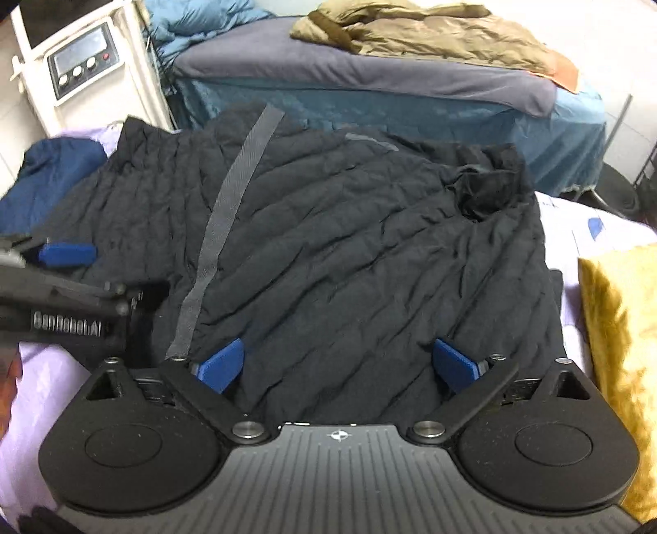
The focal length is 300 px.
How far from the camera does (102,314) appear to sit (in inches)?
5.16

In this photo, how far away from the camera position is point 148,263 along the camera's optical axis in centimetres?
20.2

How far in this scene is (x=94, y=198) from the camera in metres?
0.24

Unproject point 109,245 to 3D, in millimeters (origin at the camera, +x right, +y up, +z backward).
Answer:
(-199, 16, -214)

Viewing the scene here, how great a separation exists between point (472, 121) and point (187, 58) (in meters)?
1.05

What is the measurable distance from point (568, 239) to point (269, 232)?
1.104 ft

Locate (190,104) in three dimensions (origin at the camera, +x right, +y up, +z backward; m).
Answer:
(-0.596, 0.650, -1.028)

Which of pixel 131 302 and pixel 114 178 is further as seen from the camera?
pixel 114 178

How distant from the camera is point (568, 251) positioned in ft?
0.93

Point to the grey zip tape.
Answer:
(230, 214)

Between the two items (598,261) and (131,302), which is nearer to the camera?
(131,302)

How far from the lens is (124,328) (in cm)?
14.4

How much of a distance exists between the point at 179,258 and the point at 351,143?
158 millimetres

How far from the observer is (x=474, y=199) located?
0.719ft

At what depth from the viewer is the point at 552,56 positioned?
471mm

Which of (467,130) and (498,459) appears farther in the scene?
(467,130)

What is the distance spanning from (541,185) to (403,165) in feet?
2.20

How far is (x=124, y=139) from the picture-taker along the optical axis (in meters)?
0.27
